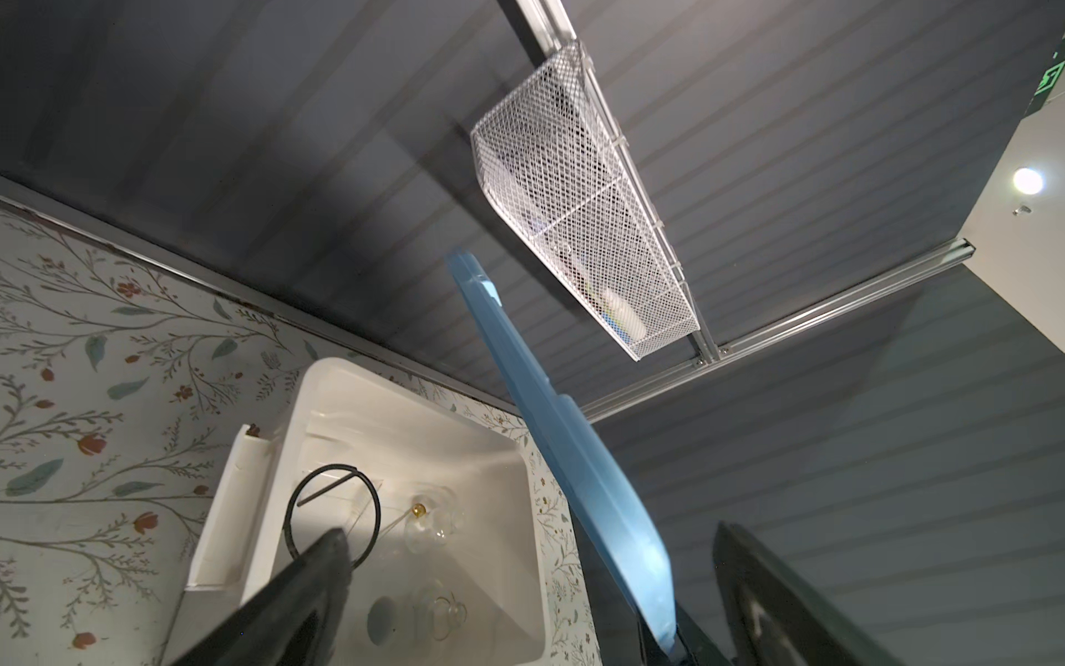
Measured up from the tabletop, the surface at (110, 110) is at 11.0 cm.
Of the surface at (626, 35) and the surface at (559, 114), the surface at (559, 114) is lower.
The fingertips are 39.1 cm off the tabletop.
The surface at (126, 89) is 13.8 cm above the tabletop.
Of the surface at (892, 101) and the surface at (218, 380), the surface at (218, 380) is lower.
